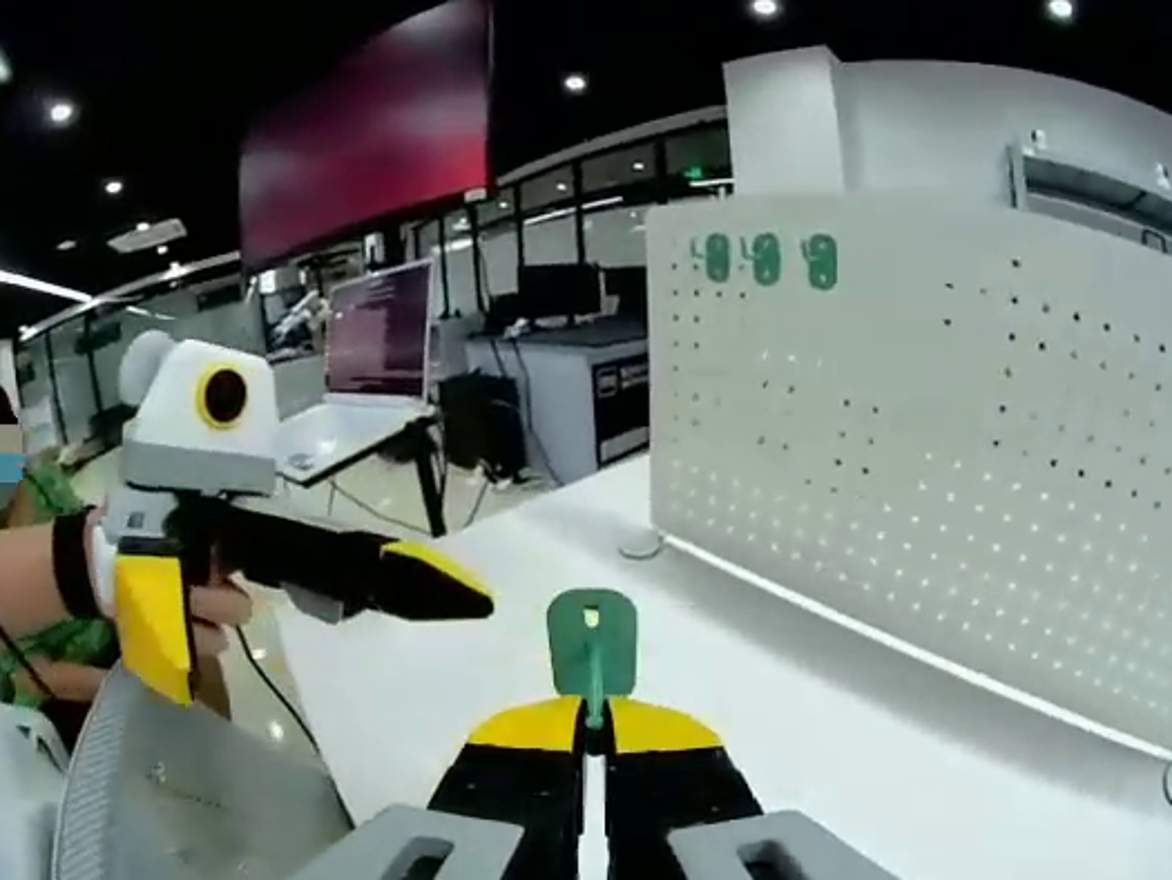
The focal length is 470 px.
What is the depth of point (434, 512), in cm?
94.1
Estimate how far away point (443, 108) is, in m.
0.460
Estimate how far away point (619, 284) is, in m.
3.769
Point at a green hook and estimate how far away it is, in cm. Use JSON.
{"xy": [592, 642], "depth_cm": 12.6}
